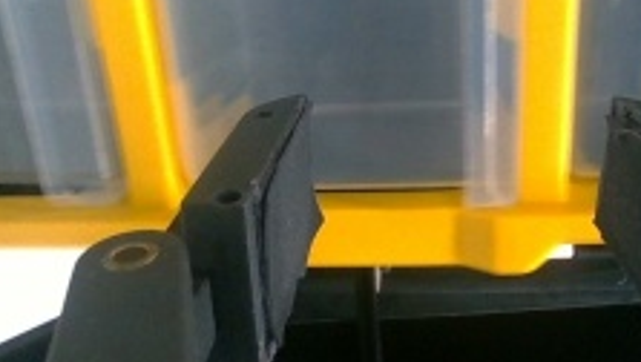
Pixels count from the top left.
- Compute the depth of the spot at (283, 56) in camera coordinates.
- That's 14.6 centimetres.
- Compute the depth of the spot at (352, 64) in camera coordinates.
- That's 14.4 centimetres.
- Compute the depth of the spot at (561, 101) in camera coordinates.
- That's 13.5 centimetres.
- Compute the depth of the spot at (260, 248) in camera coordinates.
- That's 8.4 centimetres.
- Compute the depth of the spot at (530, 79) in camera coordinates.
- That's 13.4 centimetres.
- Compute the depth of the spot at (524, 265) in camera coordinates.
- That's 14.7 centimetres.
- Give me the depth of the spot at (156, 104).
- About 14.9 centimetres from the camera.
